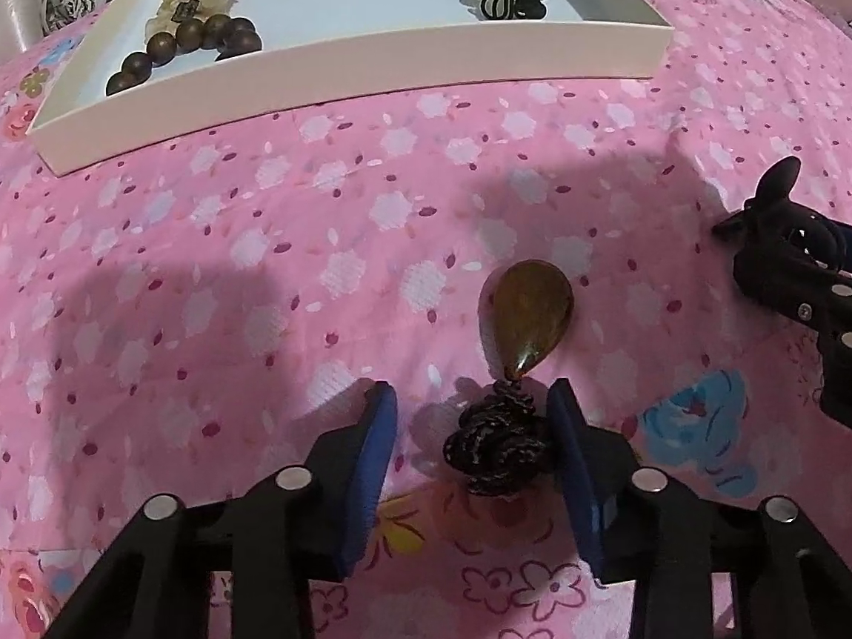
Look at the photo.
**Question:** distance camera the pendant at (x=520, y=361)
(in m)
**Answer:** 0.13 metres.

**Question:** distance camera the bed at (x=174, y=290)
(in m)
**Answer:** 0.14 metres.

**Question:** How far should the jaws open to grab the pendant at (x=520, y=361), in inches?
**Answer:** 1 inch.

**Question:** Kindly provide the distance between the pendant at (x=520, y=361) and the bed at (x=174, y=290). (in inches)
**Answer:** 5 inches.

